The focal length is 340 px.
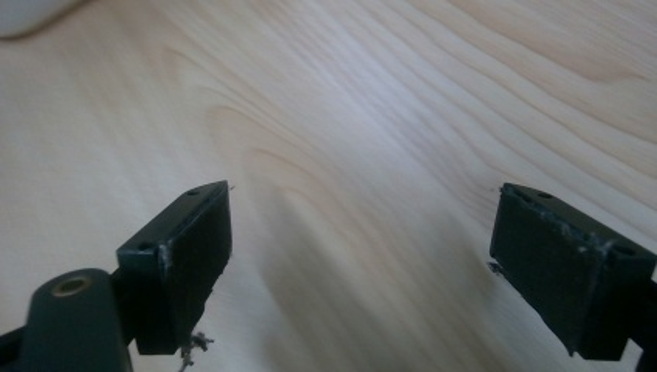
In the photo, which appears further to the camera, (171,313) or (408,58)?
(408,58)

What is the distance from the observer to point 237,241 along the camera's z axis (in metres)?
0.13

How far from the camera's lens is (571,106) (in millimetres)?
127

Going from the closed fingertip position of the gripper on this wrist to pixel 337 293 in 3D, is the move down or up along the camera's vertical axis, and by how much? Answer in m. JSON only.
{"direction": "down", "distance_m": 0.032}

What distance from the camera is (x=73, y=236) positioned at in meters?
0.14

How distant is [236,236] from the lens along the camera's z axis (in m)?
0.13

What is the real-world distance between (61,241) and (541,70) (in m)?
0.21

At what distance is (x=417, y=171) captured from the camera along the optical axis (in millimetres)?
131

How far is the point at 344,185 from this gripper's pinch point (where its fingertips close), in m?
0.02

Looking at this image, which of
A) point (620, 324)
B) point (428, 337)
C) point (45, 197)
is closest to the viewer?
point (620, 324)

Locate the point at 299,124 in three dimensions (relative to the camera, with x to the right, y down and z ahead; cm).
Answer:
(-1.2, -2.6, 14.6)

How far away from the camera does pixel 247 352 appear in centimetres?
11.6

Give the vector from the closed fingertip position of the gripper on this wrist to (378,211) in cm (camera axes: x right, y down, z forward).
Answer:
(1.0, 0.3, 1.5)

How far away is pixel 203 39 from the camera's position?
17.2cm

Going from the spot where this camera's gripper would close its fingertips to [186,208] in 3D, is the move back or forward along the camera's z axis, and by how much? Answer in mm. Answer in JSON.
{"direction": "back", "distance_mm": 34}

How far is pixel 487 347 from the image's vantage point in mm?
106

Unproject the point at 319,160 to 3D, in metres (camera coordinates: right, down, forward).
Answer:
(-0.003, -0.010, 0.139)

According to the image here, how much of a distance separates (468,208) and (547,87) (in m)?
0.06

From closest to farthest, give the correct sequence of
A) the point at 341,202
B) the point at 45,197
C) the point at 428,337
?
the point at 428,337
the point at 341,202
the point at 45,197

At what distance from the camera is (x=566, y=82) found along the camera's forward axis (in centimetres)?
13.1

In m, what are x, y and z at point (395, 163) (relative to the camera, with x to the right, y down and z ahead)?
(0.027, -0.009, 0.133)

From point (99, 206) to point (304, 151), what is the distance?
93 millimetres

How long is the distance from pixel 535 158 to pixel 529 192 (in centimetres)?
4.9

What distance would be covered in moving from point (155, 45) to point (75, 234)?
0.10m

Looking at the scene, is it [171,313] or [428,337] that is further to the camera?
[428,337]

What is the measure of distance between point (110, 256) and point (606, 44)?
21.8 cm

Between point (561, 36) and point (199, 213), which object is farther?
point (561, 36)
